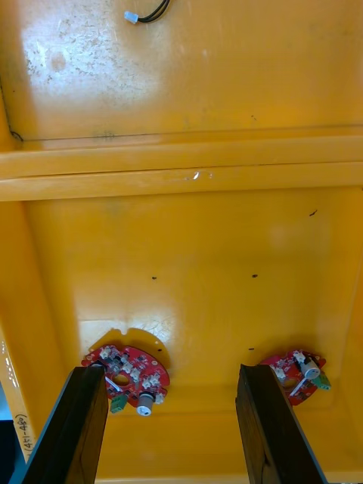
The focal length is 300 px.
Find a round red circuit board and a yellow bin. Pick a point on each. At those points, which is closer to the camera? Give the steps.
Round red circuit board: at (138, 372), depth ≈ 30.1 cm
Yellow bin: at (202, 152), depth ≈ 18.0 cm
Comparison: 18.0 < 30.1
Closer to the camera: yellow bin
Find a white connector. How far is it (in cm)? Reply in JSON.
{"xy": [131, 17], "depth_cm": 20.6}
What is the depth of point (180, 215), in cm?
26.0
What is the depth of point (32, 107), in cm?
23.2
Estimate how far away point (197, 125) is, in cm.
23.5
